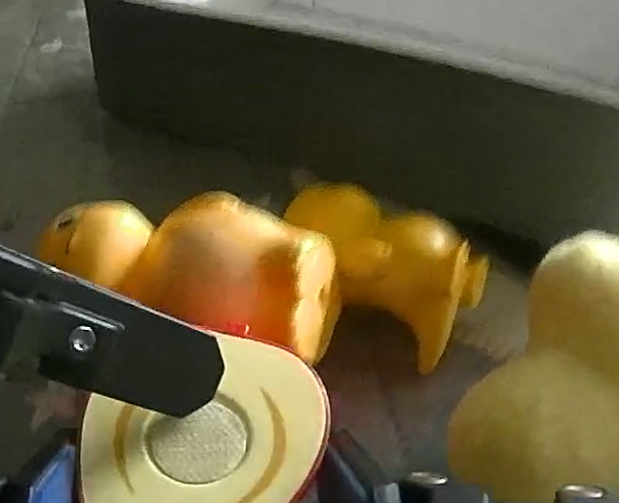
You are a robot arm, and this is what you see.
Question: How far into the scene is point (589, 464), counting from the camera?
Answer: 140 mm

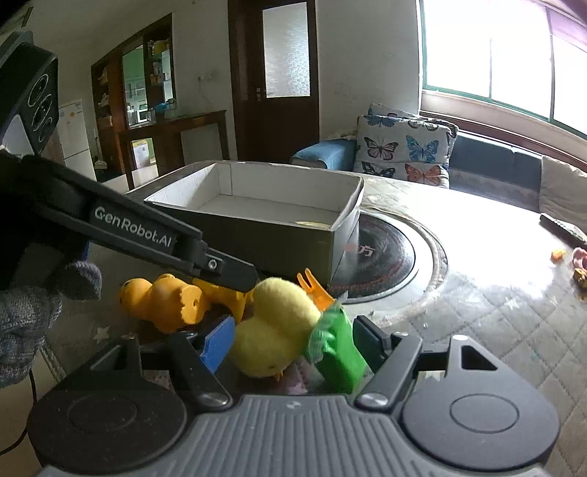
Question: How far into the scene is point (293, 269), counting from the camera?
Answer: 308 mm

